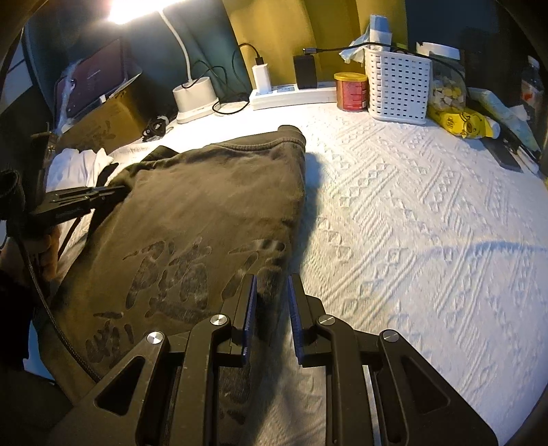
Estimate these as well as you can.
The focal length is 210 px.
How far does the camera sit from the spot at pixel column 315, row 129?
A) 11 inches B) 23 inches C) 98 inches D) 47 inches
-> A
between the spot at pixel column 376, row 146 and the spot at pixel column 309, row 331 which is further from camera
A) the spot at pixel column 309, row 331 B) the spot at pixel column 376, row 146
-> B
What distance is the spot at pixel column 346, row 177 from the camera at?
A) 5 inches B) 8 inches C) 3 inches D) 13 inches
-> B
